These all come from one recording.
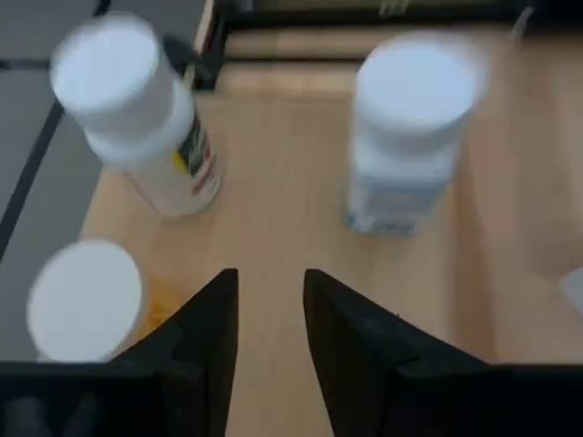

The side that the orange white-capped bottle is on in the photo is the left.
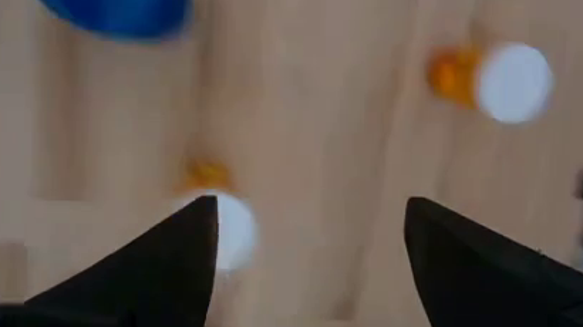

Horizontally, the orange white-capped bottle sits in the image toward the right.
